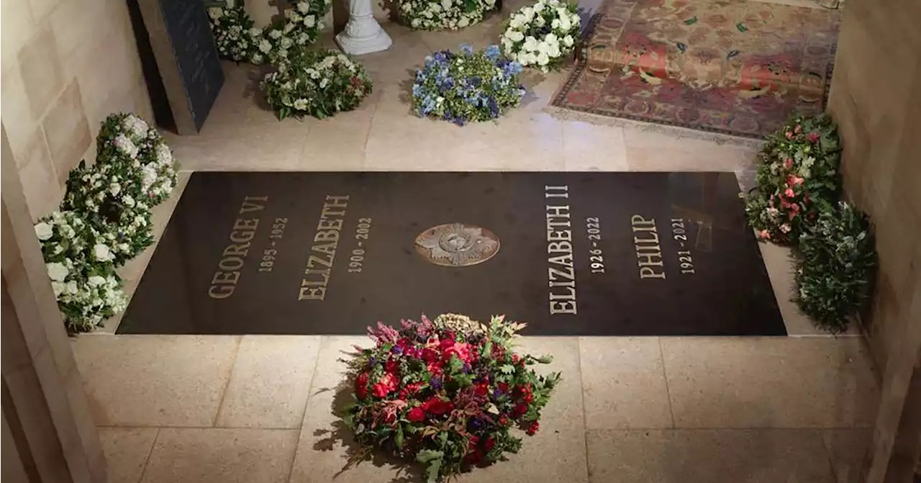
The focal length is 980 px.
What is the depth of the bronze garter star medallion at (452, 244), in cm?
456.6
